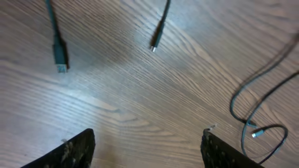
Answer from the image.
| gripper advance to level with the dark plug at column 59, row 53 | 121 mm. |
| in-hand camera vertical offset from the gripper axis to the dark plug at column 59, row 53 | 22 mm up. |
| delta to the silver-tipped plug at column 157, row 40 (gripper frame) | 11 mm to the right / 33 mm up / 151 mm forward. |
